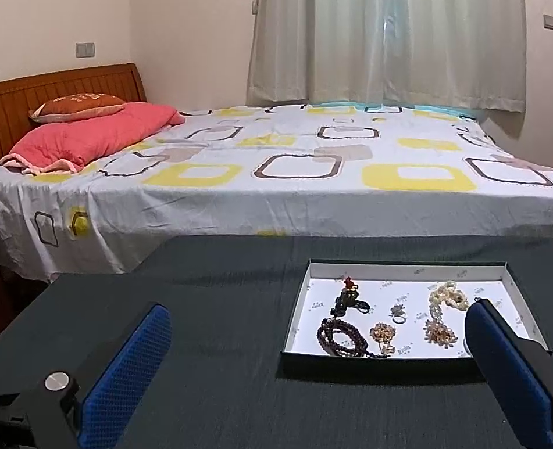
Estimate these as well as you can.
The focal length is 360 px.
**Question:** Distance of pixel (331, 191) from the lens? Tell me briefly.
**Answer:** Looks like 73.7 centimeters.

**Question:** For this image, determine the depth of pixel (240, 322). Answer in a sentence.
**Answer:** That's 48.4 centimeters.

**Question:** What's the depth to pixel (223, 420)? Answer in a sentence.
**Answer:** It's about 33.7 centimeters away.

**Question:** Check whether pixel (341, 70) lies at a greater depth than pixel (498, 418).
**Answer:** Yes

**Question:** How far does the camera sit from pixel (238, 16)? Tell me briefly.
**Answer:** Maybe 190.9 centimeters.

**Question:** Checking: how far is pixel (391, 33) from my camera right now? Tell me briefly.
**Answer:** Roughly 171.4 centimeters from the viewpoint.

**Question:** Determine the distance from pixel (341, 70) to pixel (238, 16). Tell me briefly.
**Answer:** 73.1 centimeters or so.

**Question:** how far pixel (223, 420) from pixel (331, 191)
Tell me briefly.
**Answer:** Approximately 51.5 centimeters.

